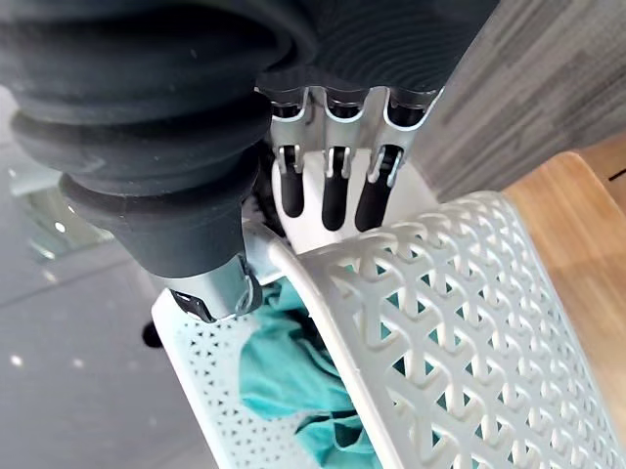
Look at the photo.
[request] Depth-wise, which is further back, point (290,131) or point (479,60)? Tell me briefly.
[reply] The farther one is point (479,60).
[request] dist point (479,60) to point (388,161)? A rough figure will do. Tell me briefly.
[reply] The distance is about 773 mm.
[request] What distance is point (388,161) from the camera at? A rough figure will do. Tell me briefly.
[reply] Around 148 mm.
